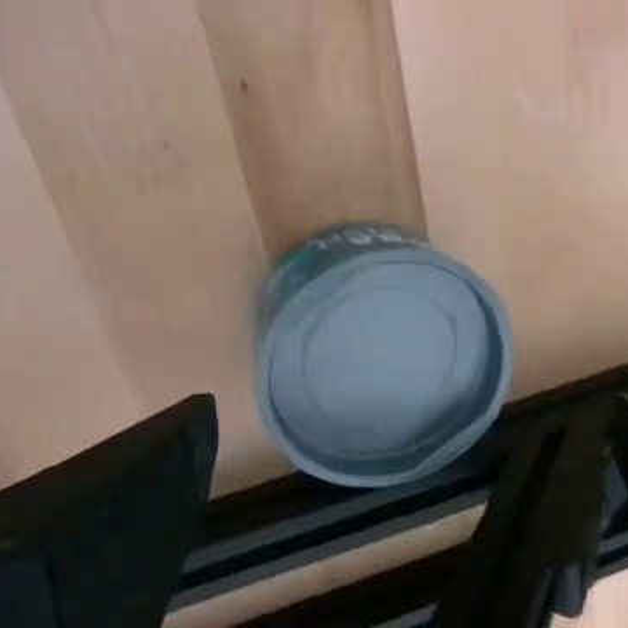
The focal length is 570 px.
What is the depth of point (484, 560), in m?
0.127
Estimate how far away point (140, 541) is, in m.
0.078
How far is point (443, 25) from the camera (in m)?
0.136
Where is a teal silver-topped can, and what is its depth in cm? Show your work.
Position in the image: (382, 356)
Endpoints: (257, 354), (510, 354)
Size in pixels = 510 − 257 = 253 px
Actual size ≈ 6.0 cm
Distance from the camera = focal length × actual size ÷ size in pixels = 570 × 6.0 ÷ 253 = 13.5 cm
